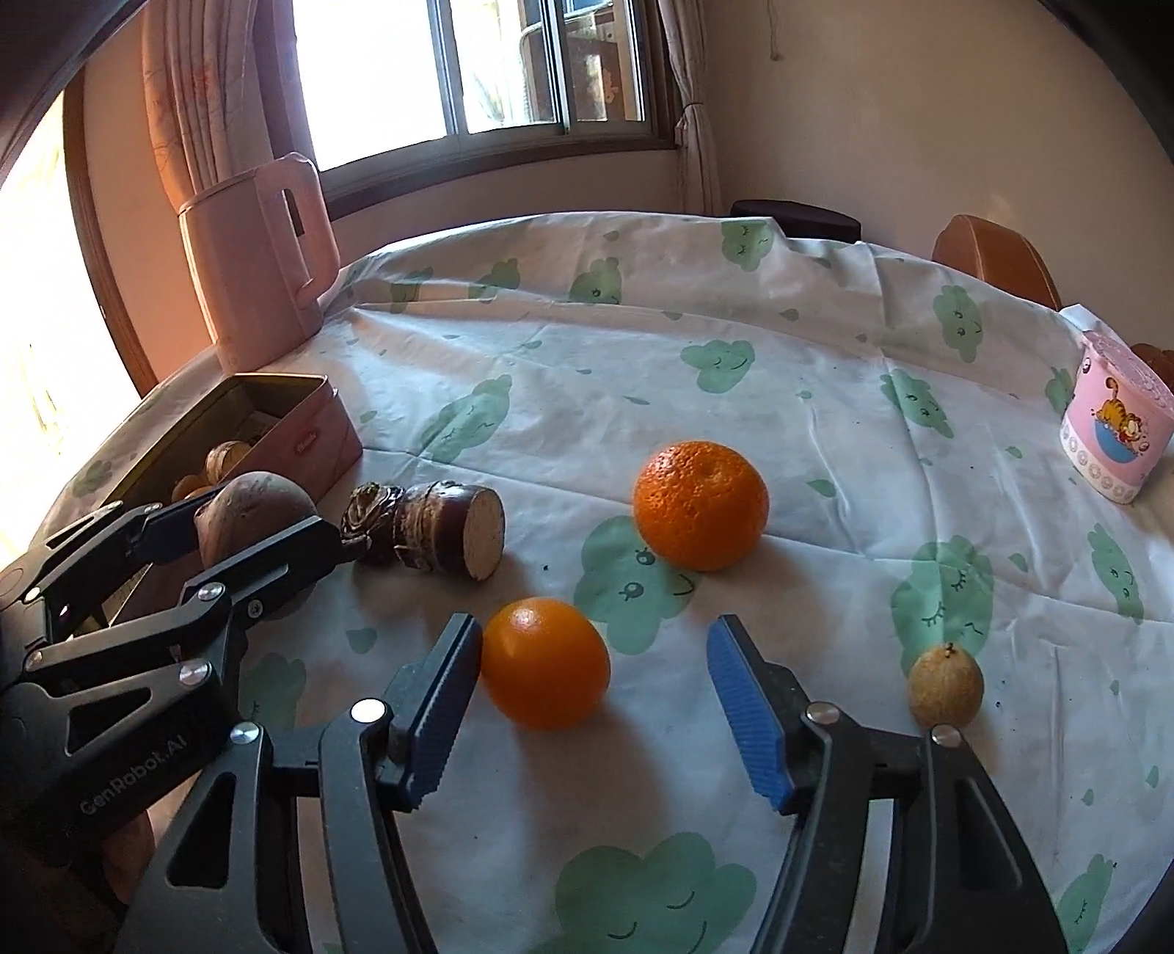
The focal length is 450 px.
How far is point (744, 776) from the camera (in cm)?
10.3
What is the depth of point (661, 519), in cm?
14.3
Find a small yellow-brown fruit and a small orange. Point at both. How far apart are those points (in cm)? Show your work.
Small yellow-brown fruit: pixel (947, 687), depth ≈ 9.1 cm
Small orange: pixel (698, 498), depth ≈ 13.6 cm
Difference in the image plane ≈ 8.8 cm
Depth difference = 13.6 - 9.1 = 4.5 cm
Total distance = √(difference in the image plane² + depth difference²) = √(8.8² + 4.5²) = 9.9 cm
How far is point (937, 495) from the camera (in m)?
0.158
